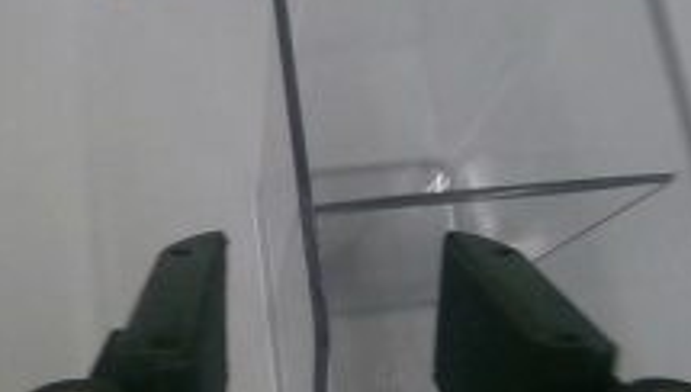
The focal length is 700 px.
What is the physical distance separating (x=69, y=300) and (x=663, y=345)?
0.574 feet

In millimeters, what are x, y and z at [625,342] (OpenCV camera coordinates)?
(82, 44, 215)

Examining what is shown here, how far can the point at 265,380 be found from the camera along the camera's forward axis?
0.628 feet

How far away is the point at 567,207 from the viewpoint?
22.7cm

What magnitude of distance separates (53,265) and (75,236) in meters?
0.01

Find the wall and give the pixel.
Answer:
(297,326)

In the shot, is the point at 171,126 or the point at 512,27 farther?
the point at 512,27

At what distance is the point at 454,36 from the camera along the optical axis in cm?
24.2

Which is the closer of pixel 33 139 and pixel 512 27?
pixel 33 139

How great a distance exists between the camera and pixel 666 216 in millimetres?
232

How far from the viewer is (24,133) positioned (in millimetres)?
204

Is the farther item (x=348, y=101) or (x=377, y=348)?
(x=348, y=101)

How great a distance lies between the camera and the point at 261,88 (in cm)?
22.3

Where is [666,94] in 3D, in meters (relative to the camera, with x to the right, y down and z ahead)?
(0.105, -0.033, 0.249)

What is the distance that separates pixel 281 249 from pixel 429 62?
8.1 cm

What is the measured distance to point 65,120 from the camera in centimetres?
20.7

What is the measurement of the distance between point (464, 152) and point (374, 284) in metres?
0.05

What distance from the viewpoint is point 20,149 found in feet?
0.66
